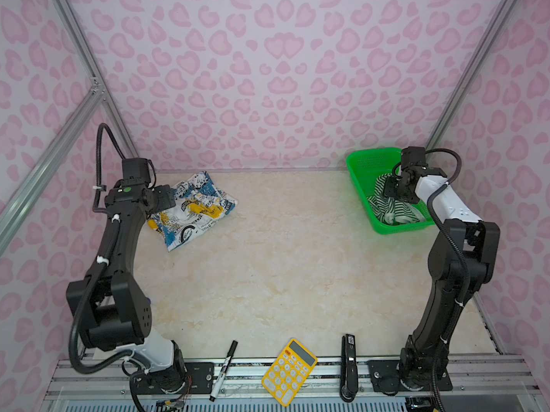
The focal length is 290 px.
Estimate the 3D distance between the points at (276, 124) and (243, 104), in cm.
14.8
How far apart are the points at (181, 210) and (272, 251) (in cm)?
37.3
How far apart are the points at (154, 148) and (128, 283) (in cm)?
84.9
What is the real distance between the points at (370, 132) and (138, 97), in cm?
86.4
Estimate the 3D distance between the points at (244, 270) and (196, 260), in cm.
17.0
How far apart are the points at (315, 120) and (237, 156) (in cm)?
35.4
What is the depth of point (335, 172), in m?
1.233
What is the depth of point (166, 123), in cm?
108.7
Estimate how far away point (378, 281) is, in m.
0.922
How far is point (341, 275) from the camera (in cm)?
93.3
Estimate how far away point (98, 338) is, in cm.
45.1
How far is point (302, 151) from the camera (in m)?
1.204
